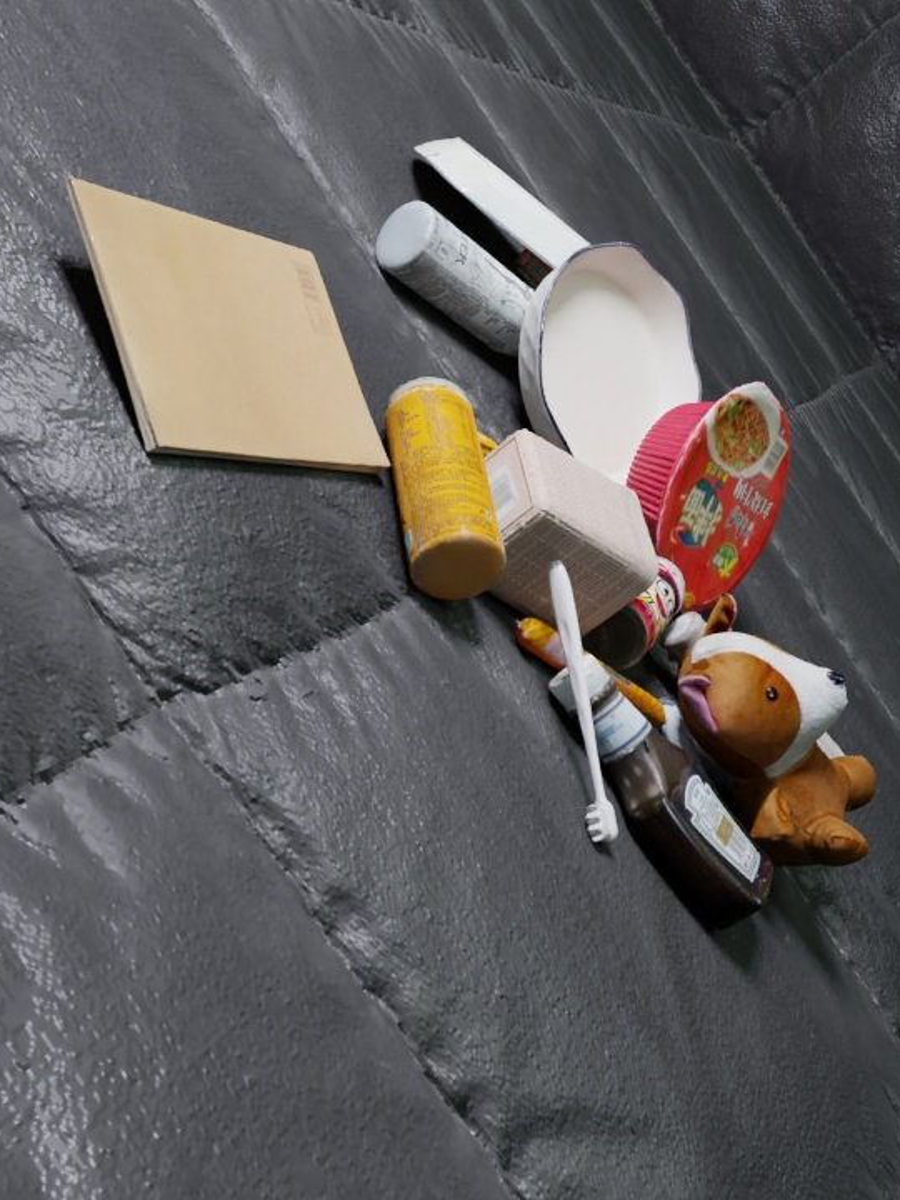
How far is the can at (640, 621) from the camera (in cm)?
110.8
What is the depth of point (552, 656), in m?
1.020
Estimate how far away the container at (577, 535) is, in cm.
101.0
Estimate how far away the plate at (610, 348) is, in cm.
124.2
